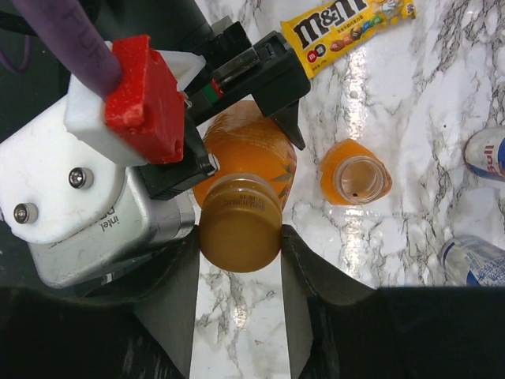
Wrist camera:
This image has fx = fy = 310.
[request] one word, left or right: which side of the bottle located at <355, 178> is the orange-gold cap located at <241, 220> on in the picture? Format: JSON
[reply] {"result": "left"}
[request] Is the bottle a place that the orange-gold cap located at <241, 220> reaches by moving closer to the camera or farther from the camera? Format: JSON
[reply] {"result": "farther"}
